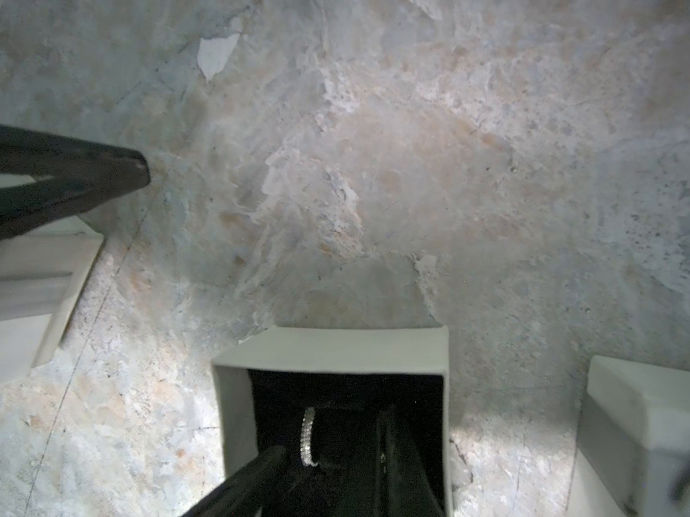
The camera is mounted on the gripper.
Estimate the distance between the camera and pixel <333, 20>. Use centimetres. -> 11.0 centimetres.
I need to know if pixel <601, 246> is closer than 6 centimetres to the camera. Return a boolean. -> False
farther from camera: pixel <77, 362> or pixel <500, 469>? -> Pixel <77, 362>.
